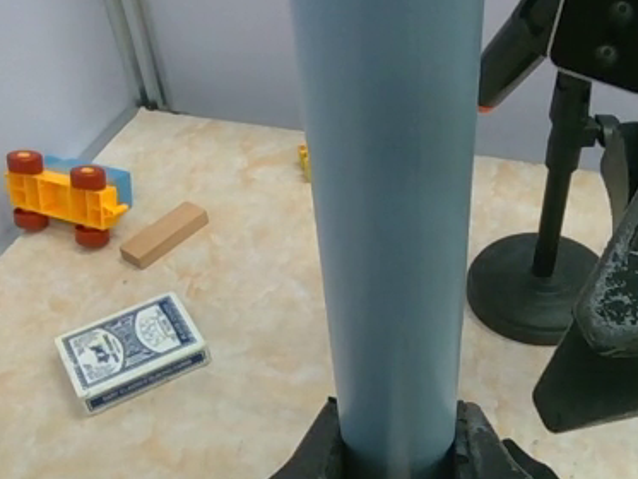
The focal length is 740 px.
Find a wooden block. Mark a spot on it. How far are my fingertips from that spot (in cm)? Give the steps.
Where the fingertips would meet: pixel (405, 421), depth ~ 14.9 cm
Wooden block: pixel (159, 238), depth ~ 60.9 cm
Ahead = object depth - fingertip depth = 60.9 - 14.9 = 46.0 cm
Right of the fingertips ~ -20.3 cm
Down from the fingertips ~ -9.1 cm
Distance = sqrt(ahead**2 + right**2 + down**2) = sqrt(46.0**2 + (-20.3)**2 + (-9.1)**2) = 51.1 cm
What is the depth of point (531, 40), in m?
0.44
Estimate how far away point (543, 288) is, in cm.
55.6
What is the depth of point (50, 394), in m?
0.51
